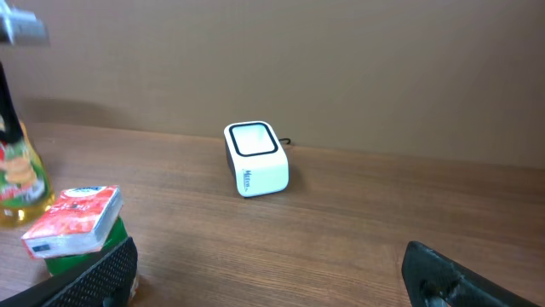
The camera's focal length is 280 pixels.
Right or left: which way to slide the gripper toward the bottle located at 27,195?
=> left
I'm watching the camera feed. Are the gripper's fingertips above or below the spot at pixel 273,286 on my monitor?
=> above
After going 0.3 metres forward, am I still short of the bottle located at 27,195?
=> nope
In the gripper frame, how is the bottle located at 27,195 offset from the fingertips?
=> left by 0.256 metres; down by 0.089 metres; forward by 0.170 metres
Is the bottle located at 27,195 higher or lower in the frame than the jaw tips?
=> higher
